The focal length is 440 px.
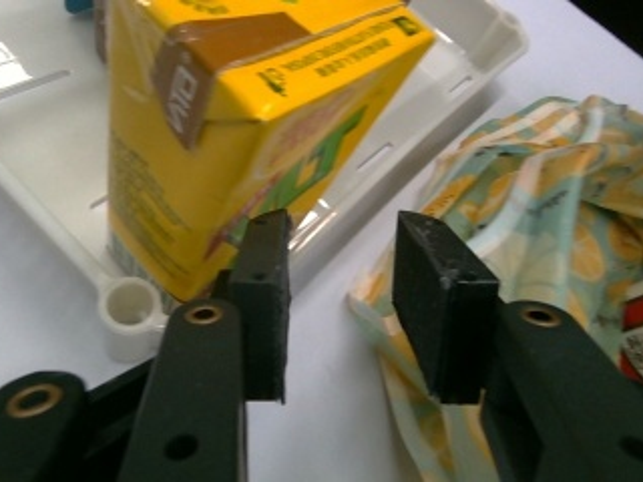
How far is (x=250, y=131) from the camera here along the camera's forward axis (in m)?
0.08

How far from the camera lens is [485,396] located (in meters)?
0.08

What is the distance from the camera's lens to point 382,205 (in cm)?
22.7

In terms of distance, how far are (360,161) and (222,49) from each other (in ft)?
0.54

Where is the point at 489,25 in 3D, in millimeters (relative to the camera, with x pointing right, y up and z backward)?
(117, 151, -310)

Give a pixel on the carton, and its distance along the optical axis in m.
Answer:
(226, 129), 0.078 m

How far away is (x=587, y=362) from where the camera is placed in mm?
62

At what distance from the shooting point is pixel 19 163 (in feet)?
0.53

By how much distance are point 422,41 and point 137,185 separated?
7.8 centimetres

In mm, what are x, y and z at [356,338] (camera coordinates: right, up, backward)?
(15, -41, -185)

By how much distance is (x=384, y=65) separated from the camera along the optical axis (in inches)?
3.81

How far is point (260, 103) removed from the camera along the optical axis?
74mm

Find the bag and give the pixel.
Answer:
(577,211)

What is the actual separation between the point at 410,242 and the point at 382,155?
6.12 inches

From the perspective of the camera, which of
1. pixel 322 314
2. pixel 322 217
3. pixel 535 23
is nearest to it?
pixel 322 314

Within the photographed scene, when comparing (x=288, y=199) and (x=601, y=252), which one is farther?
(x=601, y=252)

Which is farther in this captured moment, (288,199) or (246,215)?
(288,199)

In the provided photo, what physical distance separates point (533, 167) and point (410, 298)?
11.4cm

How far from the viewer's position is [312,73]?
3.25 inches
